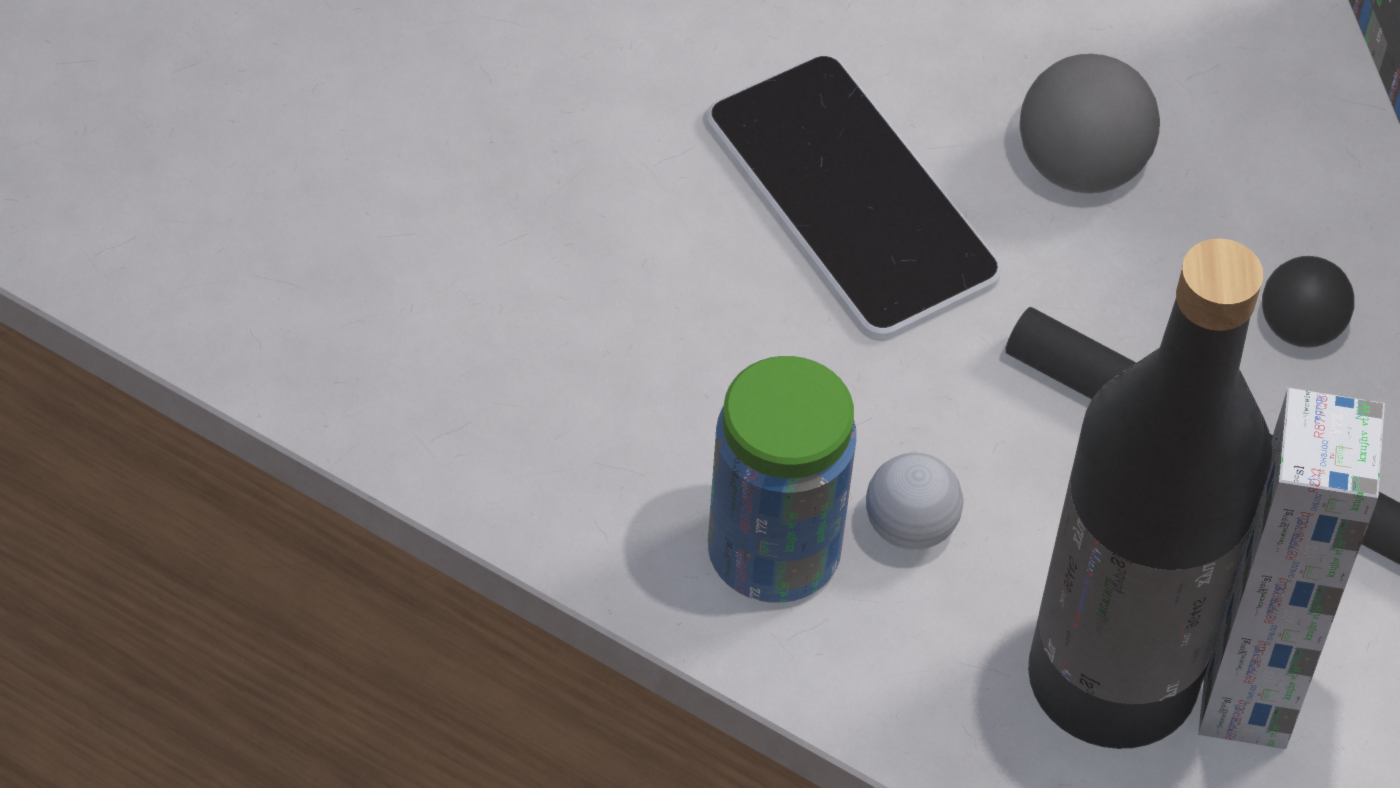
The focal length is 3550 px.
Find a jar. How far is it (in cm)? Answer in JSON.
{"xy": [781, 479], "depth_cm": 149.5}
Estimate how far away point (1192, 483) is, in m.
1.380
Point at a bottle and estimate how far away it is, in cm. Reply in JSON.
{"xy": [1156, 518], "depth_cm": 139.0}
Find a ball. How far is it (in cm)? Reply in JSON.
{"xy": [1308, 301], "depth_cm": 163.5}
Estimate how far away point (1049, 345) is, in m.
1.634
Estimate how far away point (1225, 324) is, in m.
1.318
